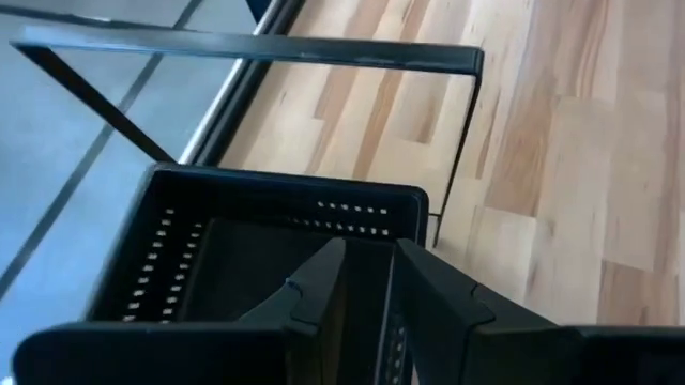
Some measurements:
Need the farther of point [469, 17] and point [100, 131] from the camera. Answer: point [100, 131]
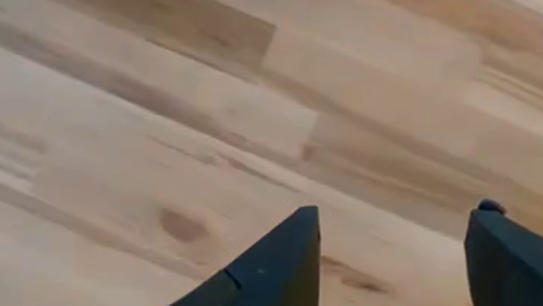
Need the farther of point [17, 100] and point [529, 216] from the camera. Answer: point [17, 100]
